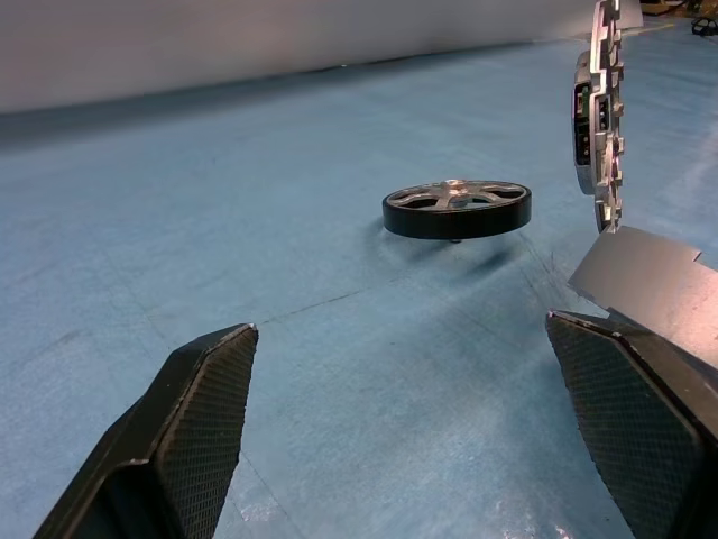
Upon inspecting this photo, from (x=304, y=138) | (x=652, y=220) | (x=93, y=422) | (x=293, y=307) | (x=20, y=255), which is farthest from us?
(x=304, y=138)

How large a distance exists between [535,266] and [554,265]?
0.011 m

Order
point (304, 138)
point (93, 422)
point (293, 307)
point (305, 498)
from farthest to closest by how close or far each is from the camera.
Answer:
point (304, 138) → point (293, 307) → point (93, 422) → point (305, 498)

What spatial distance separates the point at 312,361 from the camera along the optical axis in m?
0.188

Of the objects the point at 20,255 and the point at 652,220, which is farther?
the point at 652,220

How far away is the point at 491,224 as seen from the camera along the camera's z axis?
0.725 feet

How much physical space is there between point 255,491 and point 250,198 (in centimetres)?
21.0

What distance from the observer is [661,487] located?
0.217 ft

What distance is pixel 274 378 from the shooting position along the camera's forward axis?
0.591ft

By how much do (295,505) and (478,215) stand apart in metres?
0.151

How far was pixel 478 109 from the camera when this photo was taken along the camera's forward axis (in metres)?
0.482

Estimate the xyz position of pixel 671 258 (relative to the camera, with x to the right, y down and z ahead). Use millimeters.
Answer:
(99, -6, 138)

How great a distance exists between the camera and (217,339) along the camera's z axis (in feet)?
0.295

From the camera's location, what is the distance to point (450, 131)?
1.395 feet

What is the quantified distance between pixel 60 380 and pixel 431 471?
15.1cm

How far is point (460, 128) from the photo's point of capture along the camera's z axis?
0.432 metres

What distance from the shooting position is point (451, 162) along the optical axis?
0.364 meters

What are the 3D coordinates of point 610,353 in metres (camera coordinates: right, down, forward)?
(0.045, 0.014, 0.079)

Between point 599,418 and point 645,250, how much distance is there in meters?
0.086

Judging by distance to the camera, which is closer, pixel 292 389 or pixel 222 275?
pixel 292 389

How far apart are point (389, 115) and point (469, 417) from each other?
14.43 inches

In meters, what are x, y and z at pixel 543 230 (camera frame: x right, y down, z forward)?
(0.116, -0.029, 0.276)

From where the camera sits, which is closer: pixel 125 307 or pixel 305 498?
pixel 305 498
